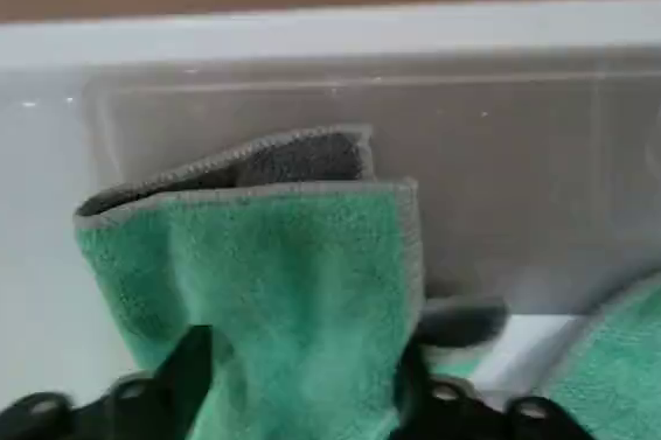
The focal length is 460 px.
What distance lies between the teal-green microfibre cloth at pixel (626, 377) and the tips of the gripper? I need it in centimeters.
10.8 centimetres
